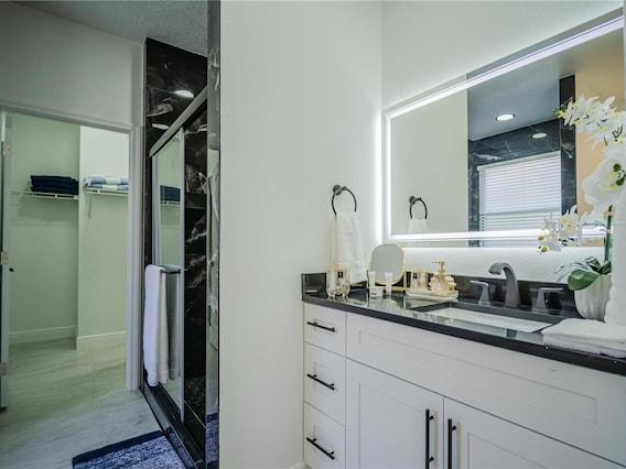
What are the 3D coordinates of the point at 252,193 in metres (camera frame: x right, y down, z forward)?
(-0.27, -0.19, 1.52)

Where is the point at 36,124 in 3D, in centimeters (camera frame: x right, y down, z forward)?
(-313, -125, 391)

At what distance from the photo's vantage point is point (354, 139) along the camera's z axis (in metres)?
1.90

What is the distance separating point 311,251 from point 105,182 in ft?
10.8

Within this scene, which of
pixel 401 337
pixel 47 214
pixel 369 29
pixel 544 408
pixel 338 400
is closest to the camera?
pixel 544 408

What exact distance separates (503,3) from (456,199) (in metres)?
0.90

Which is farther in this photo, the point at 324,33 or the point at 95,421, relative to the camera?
the point at 95,421

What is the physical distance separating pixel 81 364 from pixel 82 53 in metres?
2.68

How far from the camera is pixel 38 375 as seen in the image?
294 cm

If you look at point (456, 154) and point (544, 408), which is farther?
point (456, 154)

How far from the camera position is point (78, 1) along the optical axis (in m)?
2.34

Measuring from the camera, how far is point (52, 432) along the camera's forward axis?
6.88 feet

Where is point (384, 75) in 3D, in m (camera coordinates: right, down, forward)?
(0.44, -0.98, 2.04)

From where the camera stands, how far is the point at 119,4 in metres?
2.30

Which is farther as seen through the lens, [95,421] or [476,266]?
[95,421]

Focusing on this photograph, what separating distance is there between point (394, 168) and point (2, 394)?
3.00m

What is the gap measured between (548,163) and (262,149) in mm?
1233

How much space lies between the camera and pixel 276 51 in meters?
1.60

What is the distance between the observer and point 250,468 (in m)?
1.47

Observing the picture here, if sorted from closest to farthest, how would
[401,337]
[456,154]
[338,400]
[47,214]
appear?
[401,337], [338,400], [456,154], [47,214]

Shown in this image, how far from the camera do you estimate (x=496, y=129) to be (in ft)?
5.05

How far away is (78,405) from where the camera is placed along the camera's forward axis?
241 centimetres

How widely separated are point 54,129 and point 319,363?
4278 mm
